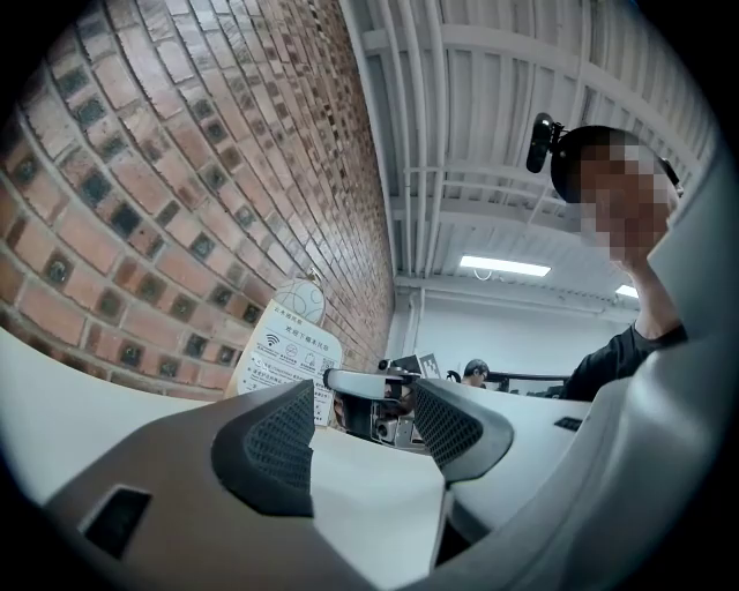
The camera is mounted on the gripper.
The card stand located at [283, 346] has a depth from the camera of 18.1 centimeters.
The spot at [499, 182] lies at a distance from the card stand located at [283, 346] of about 242.1 centimeters.
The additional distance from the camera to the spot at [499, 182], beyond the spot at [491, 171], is 23.5 centimeters.
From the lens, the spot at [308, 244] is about 60.6 centimeters away.
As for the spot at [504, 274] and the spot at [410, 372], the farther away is the spot at [504, 274].
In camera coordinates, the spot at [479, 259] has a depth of 185.2 centimeters.
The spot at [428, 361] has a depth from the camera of 25.6 centimeters.
